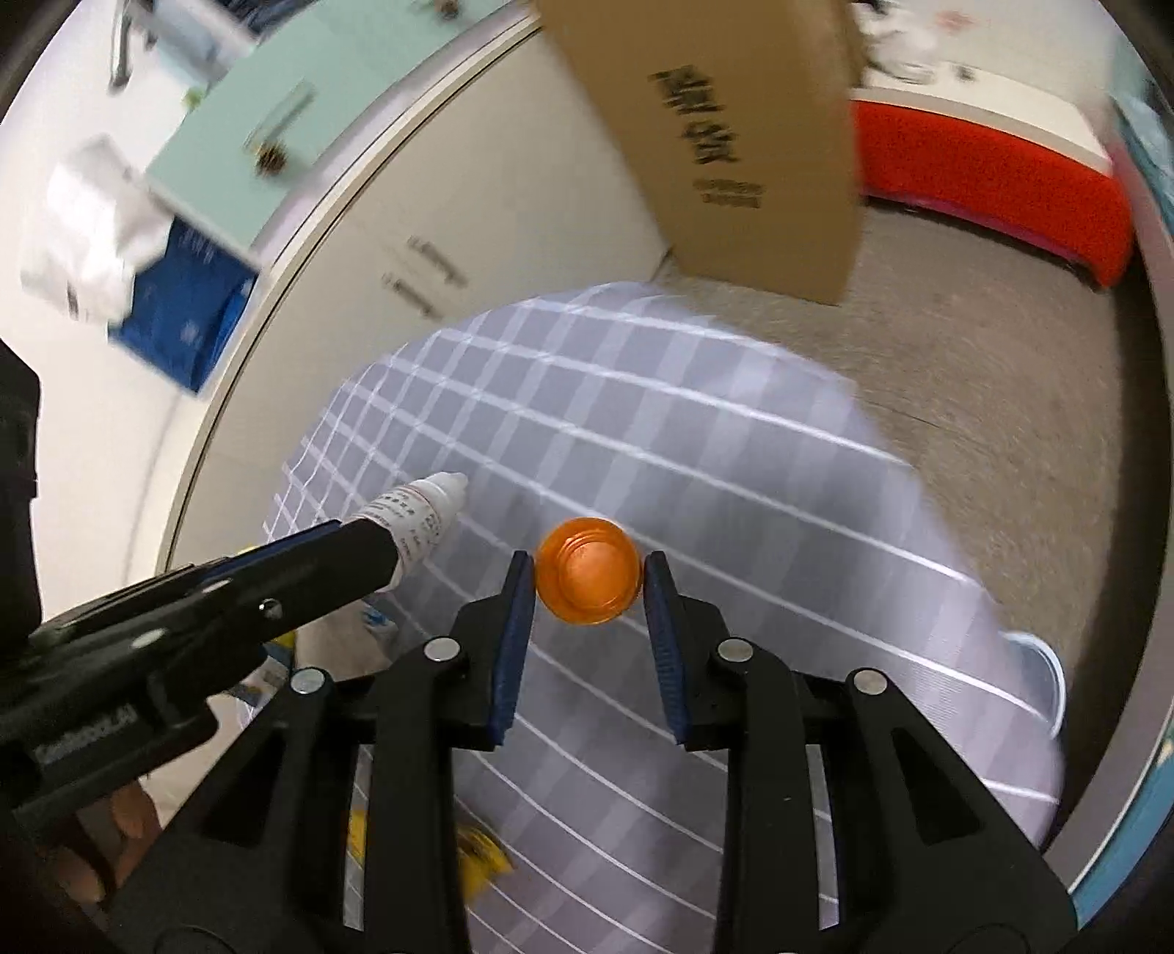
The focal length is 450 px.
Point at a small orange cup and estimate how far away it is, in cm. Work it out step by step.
Position in the image: (588, 569)
Opposite edges: (586, 516), (591, 624)
Apparent span = sqrt((591 - 586)**2 + (624 - 516)**2) = 108 px
True span ~ 3.1 cm
Distance from the camera = focal length * true span / apparent span = 450 * 3.1 / 108 = 12.9 cm
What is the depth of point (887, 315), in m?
0.84
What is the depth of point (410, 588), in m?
0.24
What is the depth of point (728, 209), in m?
0.82
